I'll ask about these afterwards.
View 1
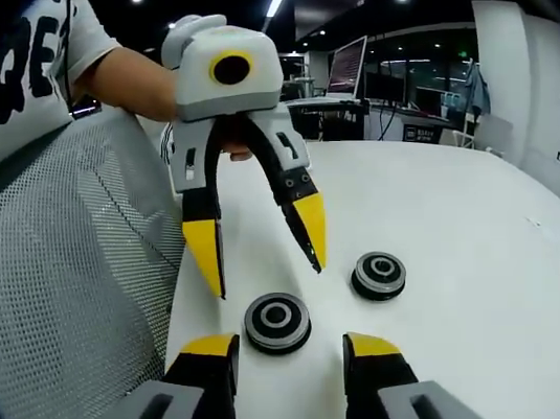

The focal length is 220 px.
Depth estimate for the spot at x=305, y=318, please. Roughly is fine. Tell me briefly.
Roughly 5 in from the viewpoint.
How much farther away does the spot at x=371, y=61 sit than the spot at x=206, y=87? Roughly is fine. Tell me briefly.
The gap is 123 in.
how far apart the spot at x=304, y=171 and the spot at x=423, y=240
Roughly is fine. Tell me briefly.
Just about 6 in.
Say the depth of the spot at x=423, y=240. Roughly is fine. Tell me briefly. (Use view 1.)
It's roughly 8 in from the lens.
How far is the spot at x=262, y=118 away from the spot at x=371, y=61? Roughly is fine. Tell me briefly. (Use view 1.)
roughly 178 in
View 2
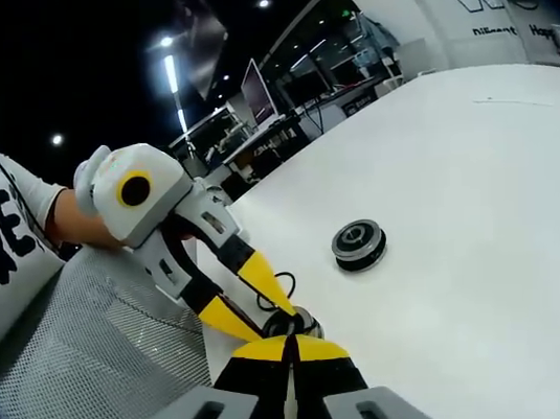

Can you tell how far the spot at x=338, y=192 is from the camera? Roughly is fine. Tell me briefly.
It's roughly 11 in from the lens.
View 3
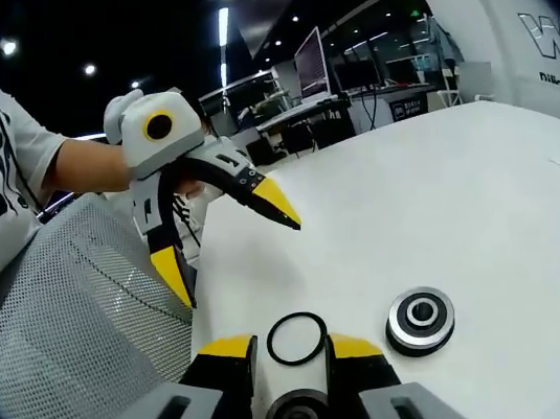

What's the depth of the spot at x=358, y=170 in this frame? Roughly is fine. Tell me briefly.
Close to 14 in.
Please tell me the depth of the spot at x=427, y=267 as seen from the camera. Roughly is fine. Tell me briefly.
Roughly 6 in from the viewpoint.
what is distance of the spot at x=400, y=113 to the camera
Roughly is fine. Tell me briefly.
The depth is 66 in.
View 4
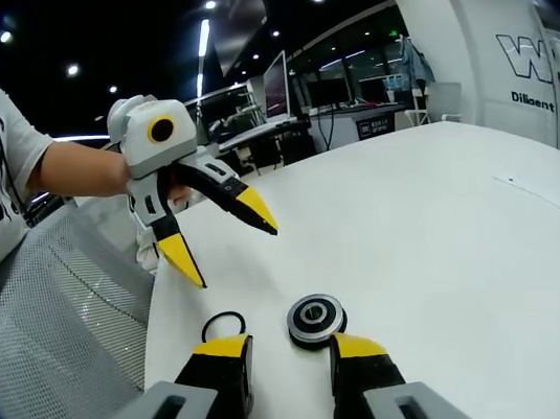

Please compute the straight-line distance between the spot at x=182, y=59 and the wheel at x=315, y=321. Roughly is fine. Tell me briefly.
About 165 in, straight-line.
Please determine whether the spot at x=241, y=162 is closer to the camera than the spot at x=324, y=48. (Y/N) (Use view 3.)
Y.
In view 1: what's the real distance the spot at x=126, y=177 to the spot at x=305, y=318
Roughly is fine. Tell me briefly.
9 in or so.
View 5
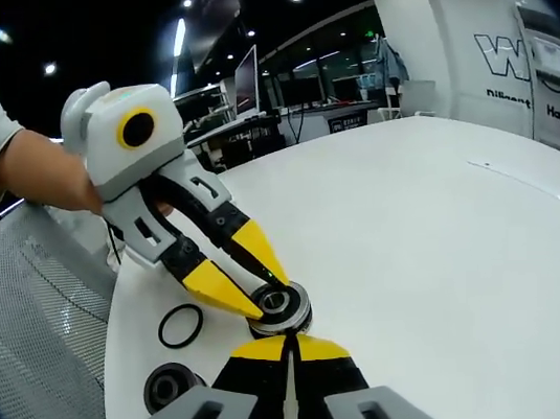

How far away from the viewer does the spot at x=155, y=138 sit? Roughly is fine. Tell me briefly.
Its depth is about 5 in.
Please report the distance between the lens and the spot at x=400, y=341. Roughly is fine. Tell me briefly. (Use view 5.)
Depth: 4 in.
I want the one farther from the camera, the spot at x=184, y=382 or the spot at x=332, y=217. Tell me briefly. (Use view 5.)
The spot at x=332, y=217 is the more distant one.
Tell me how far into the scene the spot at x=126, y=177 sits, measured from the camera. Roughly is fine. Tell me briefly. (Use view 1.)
Its depth is about 8 in.
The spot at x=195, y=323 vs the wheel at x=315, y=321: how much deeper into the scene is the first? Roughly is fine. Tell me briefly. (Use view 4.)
2 in behind.
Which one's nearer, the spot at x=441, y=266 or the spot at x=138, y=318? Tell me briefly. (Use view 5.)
the spot at x=441, y=266
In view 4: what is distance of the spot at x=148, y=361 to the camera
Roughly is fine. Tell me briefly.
6 in or so.
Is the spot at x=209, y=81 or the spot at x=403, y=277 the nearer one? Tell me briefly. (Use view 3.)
Looks like the spot at x=403, y=277.
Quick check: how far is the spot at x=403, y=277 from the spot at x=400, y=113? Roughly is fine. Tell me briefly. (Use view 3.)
About 82 in.
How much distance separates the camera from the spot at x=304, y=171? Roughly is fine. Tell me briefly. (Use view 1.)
Roughly 6 in from the viewpoint.
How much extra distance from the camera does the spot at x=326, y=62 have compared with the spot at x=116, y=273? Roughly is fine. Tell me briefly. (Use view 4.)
Estimated 125 in.
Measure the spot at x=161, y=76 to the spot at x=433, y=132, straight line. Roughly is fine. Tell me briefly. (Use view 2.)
It comes to 147 in.
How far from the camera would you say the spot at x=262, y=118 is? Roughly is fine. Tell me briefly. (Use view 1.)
6 in from the camera.
